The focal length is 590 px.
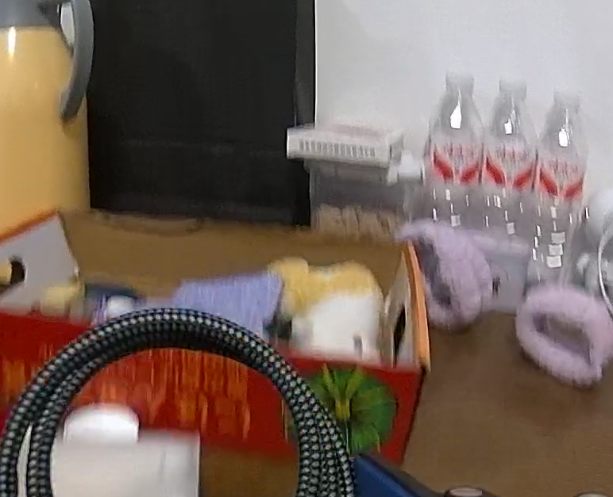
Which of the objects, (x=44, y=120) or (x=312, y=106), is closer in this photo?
(x=44, y=120)

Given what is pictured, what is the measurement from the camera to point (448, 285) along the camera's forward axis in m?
0.491

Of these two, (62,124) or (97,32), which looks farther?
(97,32)

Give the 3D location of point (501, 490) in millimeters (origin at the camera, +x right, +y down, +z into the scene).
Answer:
(114, 129, 298)

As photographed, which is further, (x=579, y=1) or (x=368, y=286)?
(x=579, y=1)

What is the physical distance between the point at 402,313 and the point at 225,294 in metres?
0.133

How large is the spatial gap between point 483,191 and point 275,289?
0.314 meters

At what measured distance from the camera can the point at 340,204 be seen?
1.946 feet

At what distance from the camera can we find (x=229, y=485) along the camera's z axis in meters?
0.281

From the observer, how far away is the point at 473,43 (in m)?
0.641

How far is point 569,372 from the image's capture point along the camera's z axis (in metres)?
0.431

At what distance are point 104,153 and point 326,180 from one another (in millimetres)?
259

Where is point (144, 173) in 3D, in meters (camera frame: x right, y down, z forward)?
(-0.177, -0.085, 0.638)

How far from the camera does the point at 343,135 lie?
55.7 cm

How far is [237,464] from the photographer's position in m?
0.300

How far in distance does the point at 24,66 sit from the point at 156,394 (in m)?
0.359

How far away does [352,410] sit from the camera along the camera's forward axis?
0.289 meters
